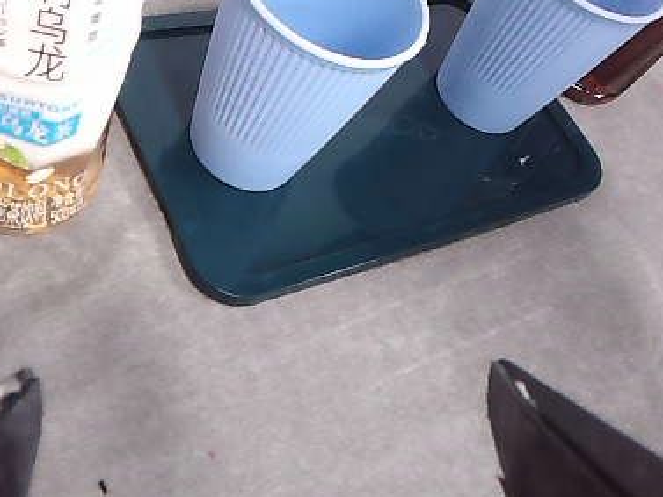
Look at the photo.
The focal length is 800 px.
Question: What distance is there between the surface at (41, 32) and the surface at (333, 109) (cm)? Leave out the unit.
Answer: 12.5

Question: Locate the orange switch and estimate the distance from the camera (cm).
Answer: Not in the image

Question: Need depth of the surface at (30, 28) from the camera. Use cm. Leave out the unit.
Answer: 22.1

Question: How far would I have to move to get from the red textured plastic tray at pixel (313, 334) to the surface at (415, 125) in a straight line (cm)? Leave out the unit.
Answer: Not found

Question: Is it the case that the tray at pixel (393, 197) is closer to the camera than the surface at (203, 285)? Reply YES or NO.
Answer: NO

